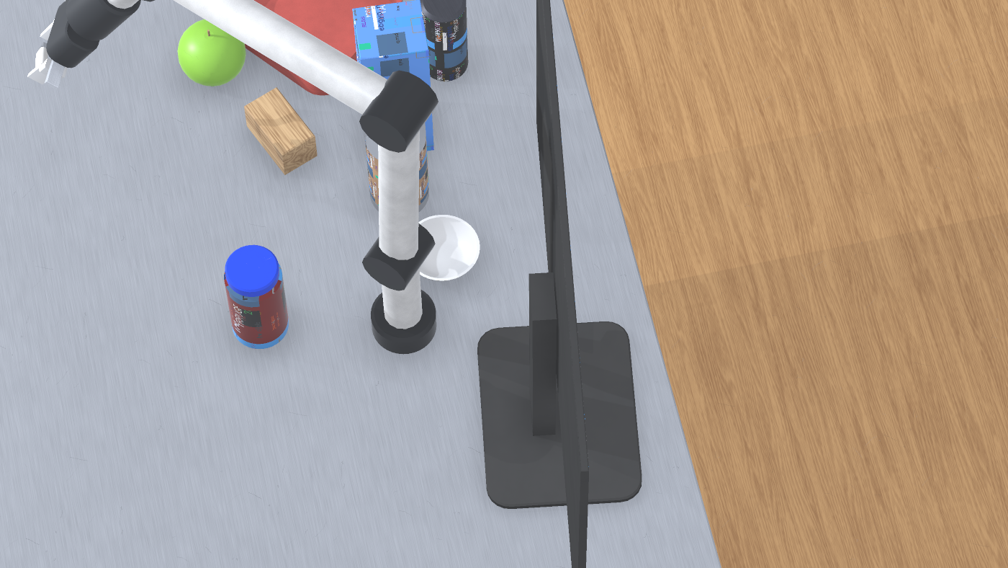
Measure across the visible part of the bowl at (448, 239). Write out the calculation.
True size ≈ 7.6 cm
Endpoints: (448, 214), (450, 280)
Size in the image = √((450 - 448)² + (280 - 214)²) = 66 px
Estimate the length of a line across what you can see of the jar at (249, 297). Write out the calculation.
True size ≈ 6.3 cm
Endpoints: (227, 301), (284, 292)
Size in the image = √((284 - 227)² + (301 - 292)²) = 58 px
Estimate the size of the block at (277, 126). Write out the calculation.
True size ≈ 9.2 cm
Endpoints: (256, 99), (305, 162)
Size in the image = √((305 - 256)² + (162 - 99)²) = 80 px
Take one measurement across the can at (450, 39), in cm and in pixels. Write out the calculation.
True size ≈ 4.6 cm
Endpoints: (427, 40), (466, 39)
Size in the image = √((466 - 427)² + (40 - 39)²) = 39 px
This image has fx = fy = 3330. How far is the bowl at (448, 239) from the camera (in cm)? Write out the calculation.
Depth = focal length × true size / size in the image = 3330 × 7.6 / 66 = 383.5 cm
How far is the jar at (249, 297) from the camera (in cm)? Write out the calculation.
Depth = focal length × true size / size in the image = 3330 × 6.3 / 58 = 361.7 cm
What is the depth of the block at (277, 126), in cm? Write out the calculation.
Depth = focal length × true size / size in the image = 3330 × 9.2 / 80 = 382.9 cm
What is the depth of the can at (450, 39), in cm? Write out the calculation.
Depth = focal length × true size / size in the image = 3330 × 4.6 / 39 = 392.8 cm
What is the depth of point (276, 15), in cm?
340.1
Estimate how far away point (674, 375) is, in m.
4.61
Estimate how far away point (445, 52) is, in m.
3.83
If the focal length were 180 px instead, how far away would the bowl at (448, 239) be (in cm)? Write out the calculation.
Depth = focal length × true size / size in the image = 180 × 7.6 / 66 = 20.7 cm
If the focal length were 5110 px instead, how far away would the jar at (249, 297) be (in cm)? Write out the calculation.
Depth = focal length × true size / size in the image = 5110 × 6.3 / 58 = 555.1 cm
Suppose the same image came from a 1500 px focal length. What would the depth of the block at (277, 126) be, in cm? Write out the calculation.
Depth = focal length × true size / size in the image = 1500 × 9.2 / 80 = 172.5 cm
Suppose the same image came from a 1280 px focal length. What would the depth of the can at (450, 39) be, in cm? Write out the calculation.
Depth = focal length × true size / size in the image = 1280 × 4.6 / 39 = 151.0 cm
